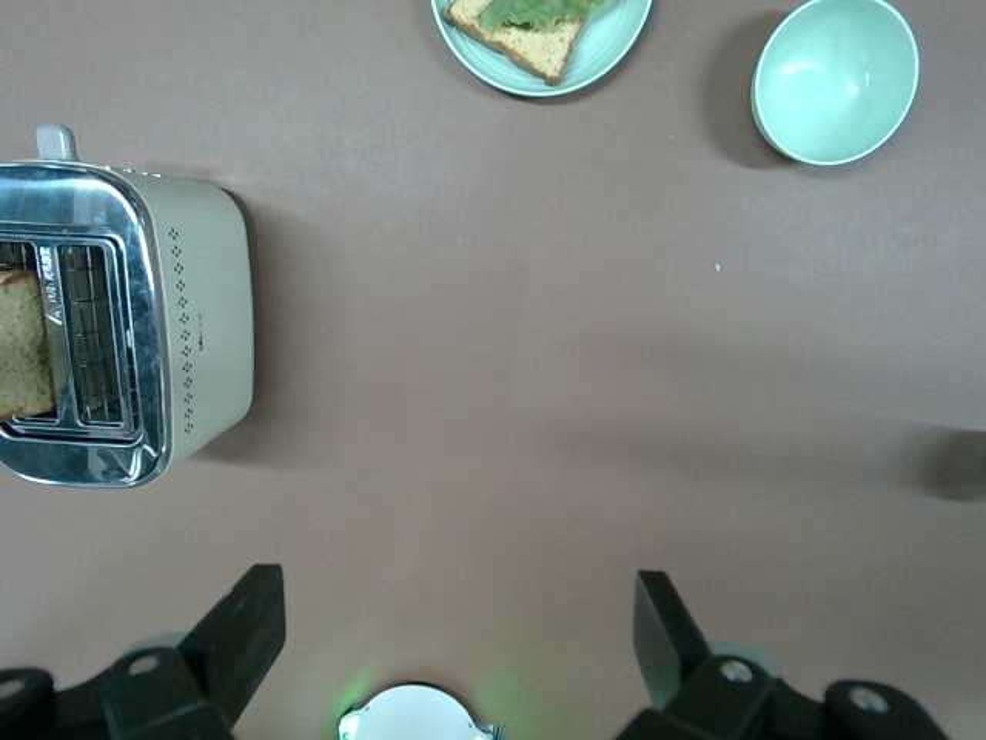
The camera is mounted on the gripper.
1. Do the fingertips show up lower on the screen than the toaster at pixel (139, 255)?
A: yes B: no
A
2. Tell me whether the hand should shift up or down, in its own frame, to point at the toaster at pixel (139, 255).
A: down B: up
B
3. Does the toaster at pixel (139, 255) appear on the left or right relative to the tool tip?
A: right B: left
B
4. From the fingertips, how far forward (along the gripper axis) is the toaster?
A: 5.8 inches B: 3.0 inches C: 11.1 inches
C
